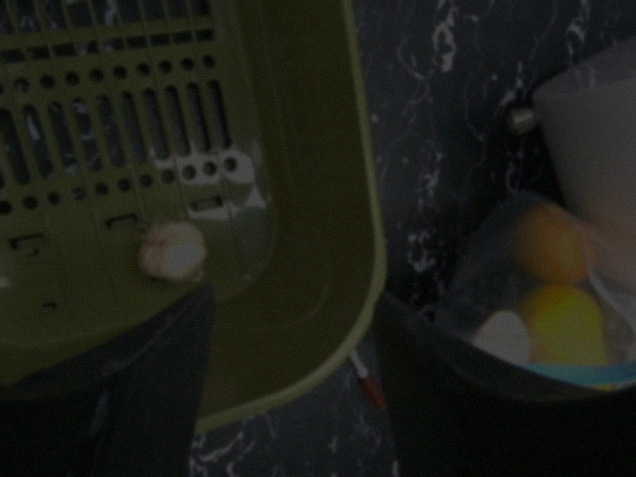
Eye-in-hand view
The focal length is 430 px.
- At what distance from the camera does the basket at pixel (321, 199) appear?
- Roughly 26.4 centimeters.
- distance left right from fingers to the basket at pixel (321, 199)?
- 1.6 centimeters right to line up with the basket at pixel (321, 199).
